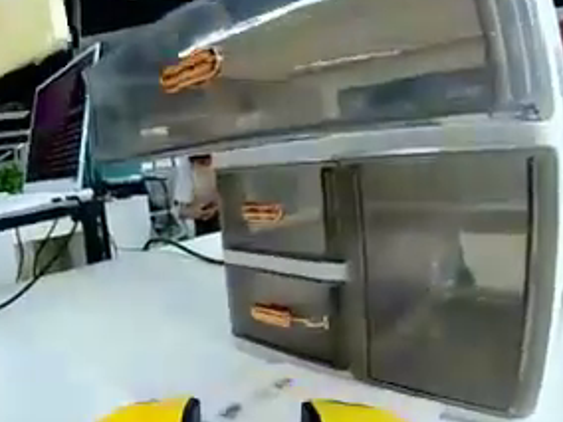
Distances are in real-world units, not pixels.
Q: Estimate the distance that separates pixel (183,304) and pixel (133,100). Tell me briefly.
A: From pixel (183,304) to pixel (133,100) it is 28.5 centimeters.
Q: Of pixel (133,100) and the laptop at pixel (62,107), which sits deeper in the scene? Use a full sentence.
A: Comparing how far pixel (133,100) and the laptop at pixel (62,107) are from the camera, the farther is the laptop at pixel (62,107).
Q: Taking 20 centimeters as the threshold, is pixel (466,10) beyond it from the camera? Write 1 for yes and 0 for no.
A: 0
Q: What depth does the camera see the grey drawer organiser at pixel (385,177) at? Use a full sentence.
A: From the look of it, the grey drawer organiser at pixel (385,177) is 20.3 centimeters from the camera.
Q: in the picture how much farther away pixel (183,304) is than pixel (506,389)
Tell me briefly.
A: Relative to pixel (506,389), pixel (183,304) is further back by 25.0 centimeters.
